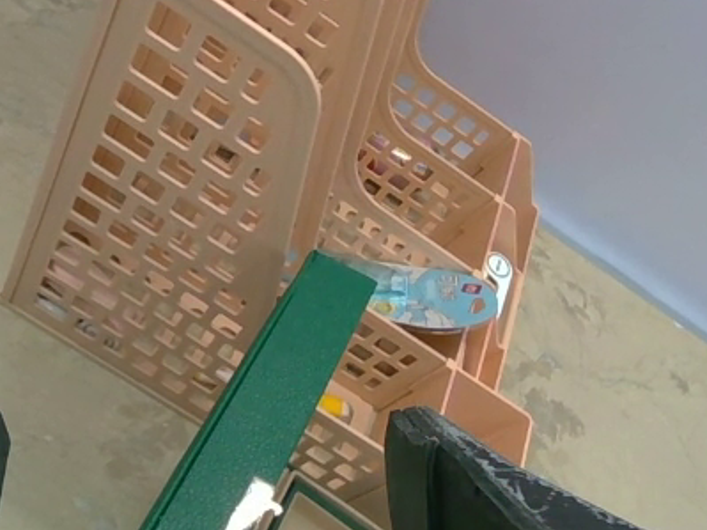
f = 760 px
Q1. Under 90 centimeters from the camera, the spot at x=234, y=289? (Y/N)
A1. Y

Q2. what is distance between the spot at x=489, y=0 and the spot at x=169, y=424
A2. Estimated: 42.0 centimeters.

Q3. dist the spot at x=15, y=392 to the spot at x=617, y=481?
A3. ~47.4 centimeters

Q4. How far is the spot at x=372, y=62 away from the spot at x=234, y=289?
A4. Straight line: 15.7 centimeters.

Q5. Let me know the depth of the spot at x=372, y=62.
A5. Maybe 43.1 centimeters.

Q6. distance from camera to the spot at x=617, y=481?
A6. Maybe 64.0 centimeters.

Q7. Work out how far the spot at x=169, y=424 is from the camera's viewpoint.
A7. That's 46.0 centimeters.

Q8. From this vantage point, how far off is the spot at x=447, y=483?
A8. I'd estimate 11.9 centimeters.

